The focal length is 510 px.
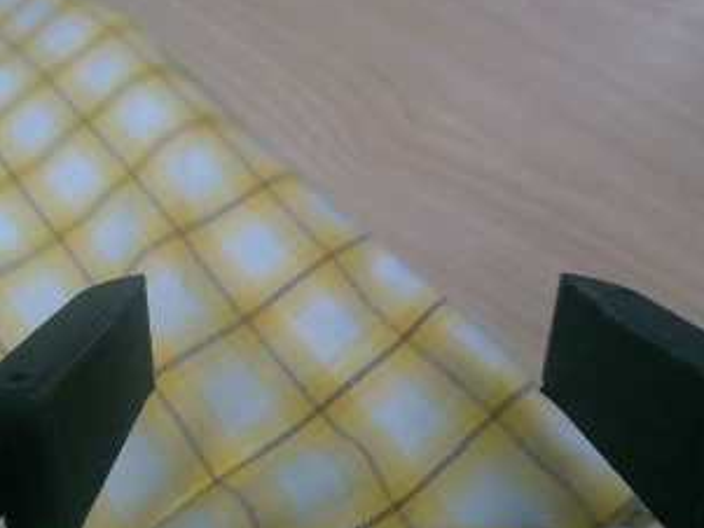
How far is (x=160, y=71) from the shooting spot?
0.17 m

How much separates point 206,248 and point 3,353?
0.06 meters

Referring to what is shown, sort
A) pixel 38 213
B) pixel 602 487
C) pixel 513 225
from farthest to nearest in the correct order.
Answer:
pixel 513 225 → pixel 38 213 → pixel 602 487

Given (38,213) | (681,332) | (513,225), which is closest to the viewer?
(681,332)

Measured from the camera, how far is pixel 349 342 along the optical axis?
0.469 ft

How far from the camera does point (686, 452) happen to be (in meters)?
0.07

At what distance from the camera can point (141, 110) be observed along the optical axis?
0.16 metres

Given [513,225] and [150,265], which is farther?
[513,225]

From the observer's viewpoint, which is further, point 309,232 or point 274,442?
point 309,232

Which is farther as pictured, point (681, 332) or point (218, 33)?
point (218, 33)

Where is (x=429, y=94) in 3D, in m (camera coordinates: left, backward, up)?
(-0.031, -0.212, 0.069)

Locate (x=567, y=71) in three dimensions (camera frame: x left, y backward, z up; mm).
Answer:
(-90, -224, 82)

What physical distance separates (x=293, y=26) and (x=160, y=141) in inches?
4.62

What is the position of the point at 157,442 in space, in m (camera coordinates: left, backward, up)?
(0.050, -0.125, -0.046)

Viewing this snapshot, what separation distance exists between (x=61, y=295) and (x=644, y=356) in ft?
0.47

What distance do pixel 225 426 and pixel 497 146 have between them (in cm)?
14.0

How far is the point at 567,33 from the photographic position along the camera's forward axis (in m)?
0.24

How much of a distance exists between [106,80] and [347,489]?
0.488 ft

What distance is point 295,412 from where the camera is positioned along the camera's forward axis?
133 mm

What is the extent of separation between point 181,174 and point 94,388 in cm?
9.2

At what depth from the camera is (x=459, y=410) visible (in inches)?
5.21

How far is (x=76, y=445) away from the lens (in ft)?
0.21

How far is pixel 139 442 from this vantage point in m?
0.12
